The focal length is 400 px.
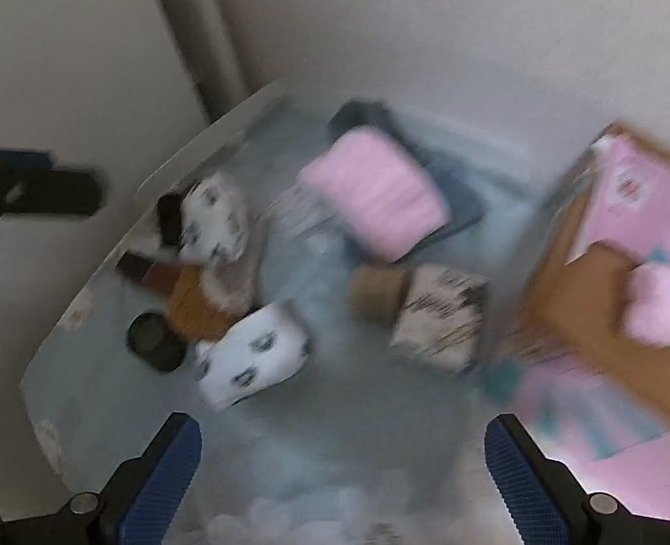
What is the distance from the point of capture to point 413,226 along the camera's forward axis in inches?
9.35

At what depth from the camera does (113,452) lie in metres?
0.231

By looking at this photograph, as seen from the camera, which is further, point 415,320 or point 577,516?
point 415,320

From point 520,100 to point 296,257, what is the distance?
0.193 meters

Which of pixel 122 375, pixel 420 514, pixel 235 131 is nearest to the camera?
pixel 420 514

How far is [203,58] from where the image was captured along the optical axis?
355mm

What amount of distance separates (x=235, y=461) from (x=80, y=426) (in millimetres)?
134

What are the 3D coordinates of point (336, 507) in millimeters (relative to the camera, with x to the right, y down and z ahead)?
(1, 129, 197)

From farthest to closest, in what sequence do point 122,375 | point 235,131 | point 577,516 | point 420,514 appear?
point 235,131
point 122,375
point 420,514
point 577,516

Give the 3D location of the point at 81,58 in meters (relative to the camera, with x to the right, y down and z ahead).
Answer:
(-0.220, -0.192, 0.265)

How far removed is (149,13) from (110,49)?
50 mm

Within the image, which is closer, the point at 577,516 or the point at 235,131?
the point at 577,516

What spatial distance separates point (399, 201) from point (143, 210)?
0.758 ft

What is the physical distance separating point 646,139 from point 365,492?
26.9 cm

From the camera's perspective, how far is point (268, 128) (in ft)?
1.232

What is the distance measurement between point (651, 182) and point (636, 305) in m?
0.078

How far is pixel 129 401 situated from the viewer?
0.251 metres

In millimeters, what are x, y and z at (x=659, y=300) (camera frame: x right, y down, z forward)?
(205, 13, 194)

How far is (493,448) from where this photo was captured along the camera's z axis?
98mm

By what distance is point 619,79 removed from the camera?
16.9cm

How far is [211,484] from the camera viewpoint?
8.41 inches

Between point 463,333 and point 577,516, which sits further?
point 463,333

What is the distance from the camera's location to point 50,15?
0.220 metres
